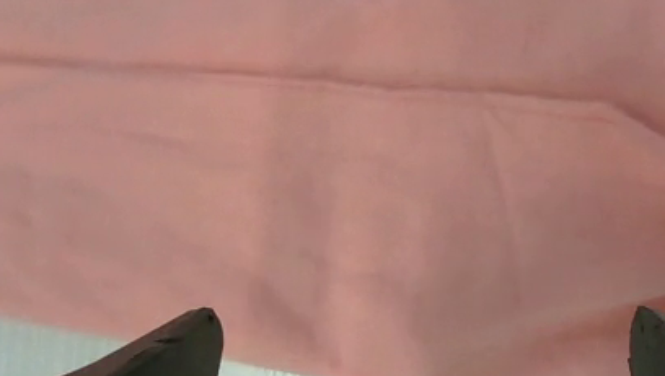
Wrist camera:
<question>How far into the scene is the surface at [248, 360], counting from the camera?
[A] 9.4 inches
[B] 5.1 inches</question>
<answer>A</answer>
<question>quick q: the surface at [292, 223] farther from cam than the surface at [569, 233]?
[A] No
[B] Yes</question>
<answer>B</answer>
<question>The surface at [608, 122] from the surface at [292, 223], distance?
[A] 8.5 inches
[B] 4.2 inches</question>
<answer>B</answer>
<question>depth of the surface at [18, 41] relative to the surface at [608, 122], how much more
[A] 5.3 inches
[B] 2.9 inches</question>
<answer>B</answer>
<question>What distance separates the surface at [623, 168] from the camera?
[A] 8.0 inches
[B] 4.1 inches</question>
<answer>A</answer>
